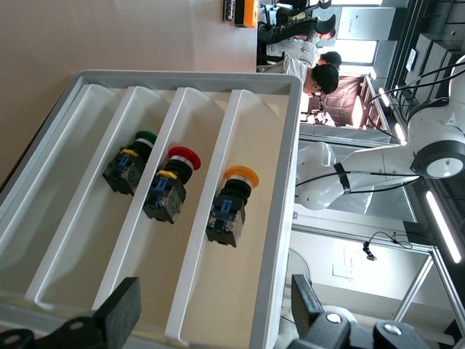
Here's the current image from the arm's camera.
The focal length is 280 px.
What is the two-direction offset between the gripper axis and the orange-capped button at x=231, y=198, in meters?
right 0.007, up 0.035

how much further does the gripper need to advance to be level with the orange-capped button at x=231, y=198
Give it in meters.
0.101

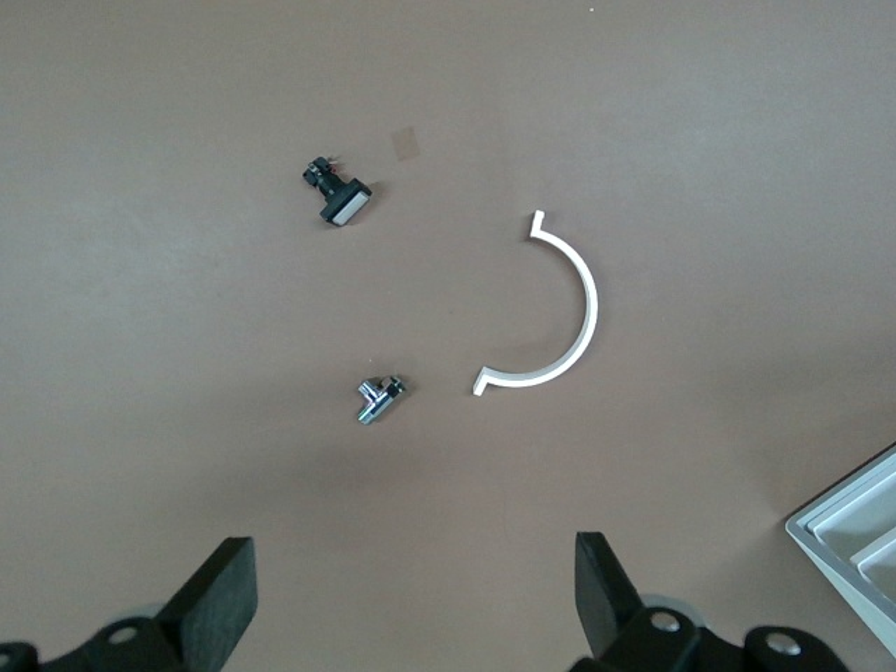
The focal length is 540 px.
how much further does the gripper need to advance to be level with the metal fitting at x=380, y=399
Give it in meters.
0.397

